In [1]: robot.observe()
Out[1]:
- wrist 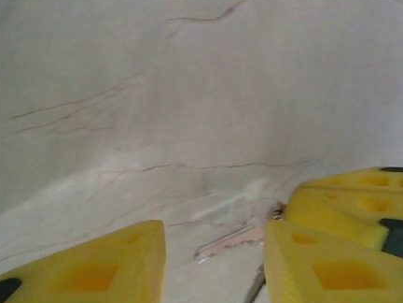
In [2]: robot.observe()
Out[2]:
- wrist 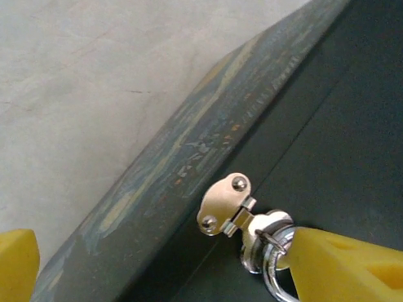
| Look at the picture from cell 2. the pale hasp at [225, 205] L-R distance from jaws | Right by 0.02 m |
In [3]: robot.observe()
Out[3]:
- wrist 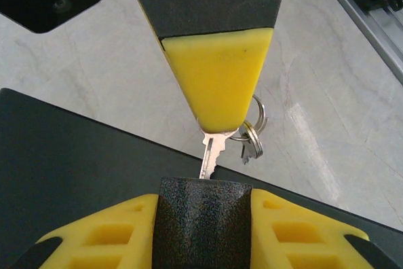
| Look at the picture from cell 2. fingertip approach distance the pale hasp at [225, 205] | 0.02 m |
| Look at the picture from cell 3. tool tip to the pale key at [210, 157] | 0.02 m |
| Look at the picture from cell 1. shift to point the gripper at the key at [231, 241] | Right by 0.01 m, down by 0.05 m |
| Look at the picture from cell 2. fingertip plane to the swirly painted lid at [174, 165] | 0.06 m |
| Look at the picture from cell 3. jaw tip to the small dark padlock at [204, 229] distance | 0.01 m |
